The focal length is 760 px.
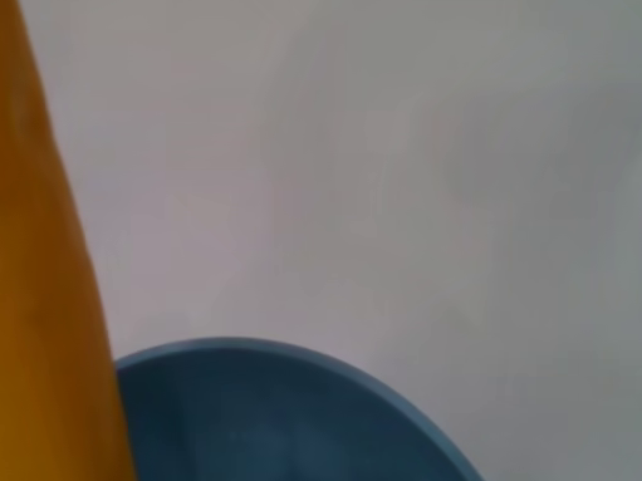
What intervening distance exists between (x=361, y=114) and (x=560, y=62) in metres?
0.097

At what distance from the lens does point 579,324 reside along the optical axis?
0.300 m

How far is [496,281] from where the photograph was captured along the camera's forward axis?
32.1 centimetres

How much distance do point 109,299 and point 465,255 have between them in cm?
18.5

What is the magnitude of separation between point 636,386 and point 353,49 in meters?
0.219

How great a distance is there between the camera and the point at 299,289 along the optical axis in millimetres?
355

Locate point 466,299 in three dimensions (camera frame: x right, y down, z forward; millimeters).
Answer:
(62, 25, 322)

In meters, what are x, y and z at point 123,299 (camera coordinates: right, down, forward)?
(-0.101, 0.030, 0.394)

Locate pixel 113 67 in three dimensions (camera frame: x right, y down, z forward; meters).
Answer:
(-0.123, -0.103, 0.458)

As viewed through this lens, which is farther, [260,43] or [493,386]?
[260,43]

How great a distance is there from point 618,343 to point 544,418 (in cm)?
4.1

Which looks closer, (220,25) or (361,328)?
(361,328)

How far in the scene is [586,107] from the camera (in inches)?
13.36

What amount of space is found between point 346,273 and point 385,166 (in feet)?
0.184

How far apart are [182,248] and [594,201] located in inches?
7.91

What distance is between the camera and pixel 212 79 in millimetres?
426

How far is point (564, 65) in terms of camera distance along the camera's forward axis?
1.155ft

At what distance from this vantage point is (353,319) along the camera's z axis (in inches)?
13.32

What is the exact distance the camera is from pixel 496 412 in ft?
0.977

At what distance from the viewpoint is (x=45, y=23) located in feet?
1.660
